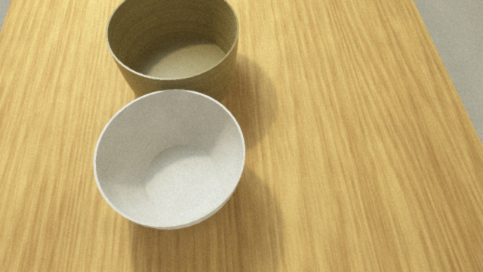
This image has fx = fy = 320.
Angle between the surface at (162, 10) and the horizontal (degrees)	86
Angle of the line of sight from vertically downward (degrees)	27
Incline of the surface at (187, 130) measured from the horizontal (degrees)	56
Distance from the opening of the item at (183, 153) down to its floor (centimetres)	8.4
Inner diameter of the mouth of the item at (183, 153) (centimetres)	16.5
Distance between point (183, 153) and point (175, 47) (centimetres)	19.5
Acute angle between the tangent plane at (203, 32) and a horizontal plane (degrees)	83
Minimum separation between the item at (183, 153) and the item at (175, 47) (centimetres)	0.4
